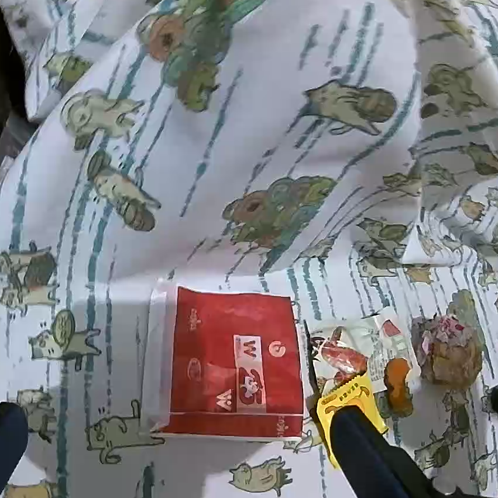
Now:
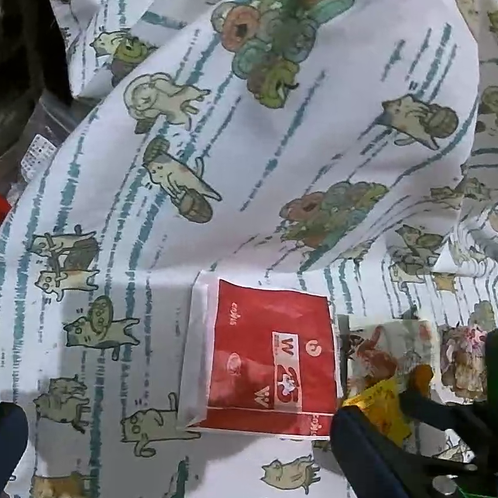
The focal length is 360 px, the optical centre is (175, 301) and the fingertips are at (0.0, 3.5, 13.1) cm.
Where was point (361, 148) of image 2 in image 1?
[294, 142]
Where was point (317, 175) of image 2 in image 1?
[253, 173]
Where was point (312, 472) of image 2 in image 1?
[283, 474]
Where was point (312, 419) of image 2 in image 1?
[277, 420]
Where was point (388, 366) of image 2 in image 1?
[359, 363]
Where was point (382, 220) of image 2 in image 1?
[339, 214]
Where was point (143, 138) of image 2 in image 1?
[84, 154]
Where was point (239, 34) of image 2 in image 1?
[165, 44]
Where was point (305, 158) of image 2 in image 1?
[235, 157]
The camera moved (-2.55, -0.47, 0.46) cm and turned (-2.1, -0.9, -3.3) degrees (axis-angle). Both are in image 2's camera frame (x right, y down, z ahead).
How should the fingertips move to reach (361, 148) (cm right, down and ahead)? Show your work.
Match in image 1: (294, 142)
Lens distortion: too large to triangulate
Depth ≈ 14.5 cm
Right of the camera ≈ 8.9 cm
Down from the camera ≈ -7.3 cm
Offset = (right, down, depth) - fingertips = (8.9, -7.3, 14.5) - (0.0, 3.5, 13.1) = (8.9, -10.8, 1.4) cm
Would the fingertips close on that exact spot? no
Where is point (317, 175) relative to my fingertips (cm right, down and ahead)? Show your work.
Match in image 1: (253, 173)
Lens distortion: too large to triangulate
Depth ≈ 16.3 cm
Right of the camera ≈ 7.1 cm
Down from the camera ≈ -6.4 cm
Offset = (right, down, depth) - fingertips = (7.1, -6.4, 16.3) - (0.0, 3.5, 13.1) = (7.1, -9.9, 3.2) cm
Would the fingertips close on that exact spot? no
